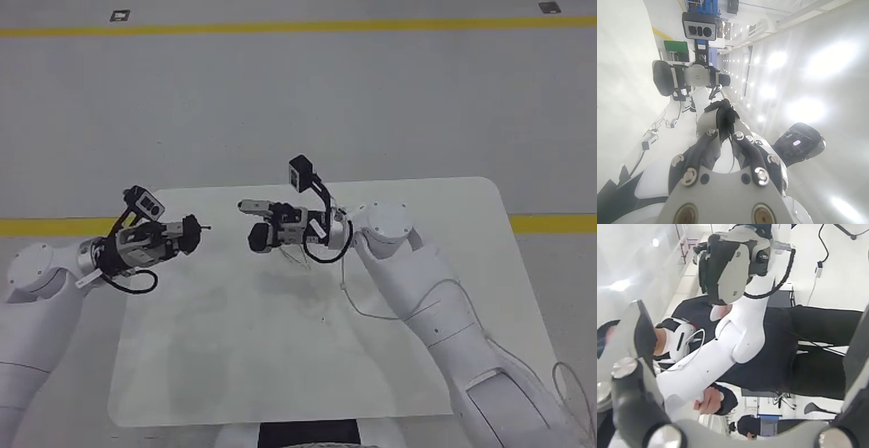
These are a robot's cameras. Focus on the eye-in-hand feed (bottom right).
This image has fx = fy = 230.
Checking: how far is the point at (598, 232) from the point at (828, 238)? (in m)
Best guess: 4.420 meters.

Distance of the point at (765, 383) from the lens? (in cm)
Somewhere near 84.6 centimeters.

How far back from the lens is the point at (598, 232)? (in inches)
Estimated at 174.7 inches.

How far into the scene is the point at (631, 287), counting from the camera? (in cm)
549.0 centimeters or so.

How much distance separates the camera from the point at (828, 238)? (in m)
Estimated at 2.687 meters.

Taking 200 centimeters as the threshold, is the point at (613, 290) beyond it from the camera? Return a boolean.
True

